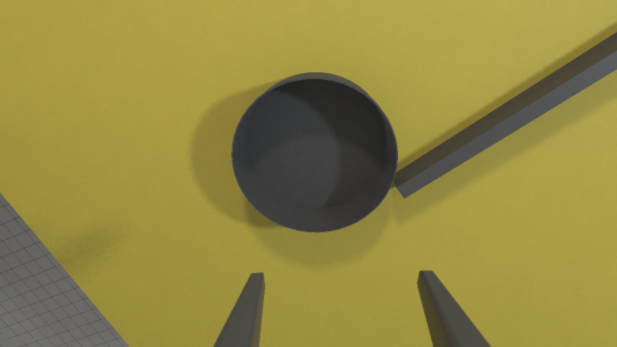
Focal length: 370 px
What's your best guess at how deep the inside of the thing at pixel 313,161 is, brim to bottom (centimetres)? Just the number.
3
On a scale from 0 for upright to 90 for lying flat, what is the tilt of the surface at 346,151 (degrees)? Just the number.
90
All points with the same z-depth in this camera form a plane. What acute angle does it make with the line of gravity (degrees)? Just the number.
66
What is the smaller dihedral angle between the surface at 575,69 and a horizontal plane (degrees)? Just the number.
89
